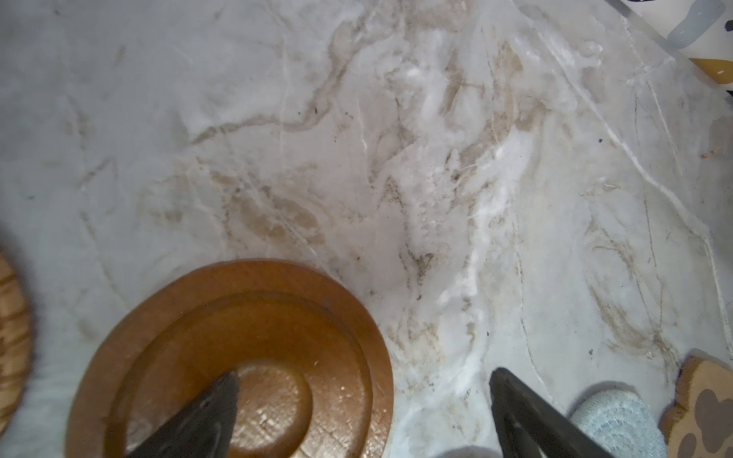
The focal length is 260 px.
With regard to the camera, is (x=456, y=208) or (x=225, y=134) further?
(x=456, y=208)

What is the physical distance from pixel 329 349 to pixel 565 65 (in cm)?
20.9

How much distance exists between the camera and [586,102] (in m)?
0.166

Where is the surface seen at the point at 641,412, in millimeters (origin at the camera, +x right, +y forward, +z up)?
(192, 175, -109)

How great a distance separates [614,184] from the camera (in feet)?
0.575

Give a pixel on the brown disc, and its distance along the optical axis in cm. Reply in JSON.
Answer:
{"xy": [238, 349], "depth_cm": 9.5}

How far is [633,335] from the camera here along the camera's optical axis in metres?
0.182

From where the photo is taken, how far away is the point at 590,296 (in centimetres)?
16.8

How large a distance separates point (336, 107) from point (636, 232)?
0.738ft

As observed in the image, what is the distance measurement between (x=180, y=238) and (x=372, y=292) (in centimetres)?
8.0

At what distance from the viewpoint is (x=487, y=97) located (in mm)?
141

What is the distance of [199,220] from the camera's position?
0.322 feet

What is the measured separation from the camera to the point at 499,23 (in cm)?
14.4

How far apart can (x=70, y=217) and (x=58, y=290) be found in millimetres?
23

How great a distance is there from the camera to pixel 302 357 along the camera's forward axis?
10.3cm

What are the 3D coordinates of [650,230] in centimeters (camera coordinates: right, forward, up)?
(21.3, 18.8, 0.8)

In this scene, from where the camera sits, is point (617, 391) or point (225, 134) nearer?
point (225, 134)

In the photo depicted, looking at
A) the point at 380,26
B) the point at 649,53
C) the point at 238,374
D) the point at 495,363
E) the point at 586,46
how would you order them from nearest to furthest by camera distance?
1. the point at 238,374
2. the point at 380,26
3. the point at 495,363
4. the point at 586,46
5. the point at 649,53
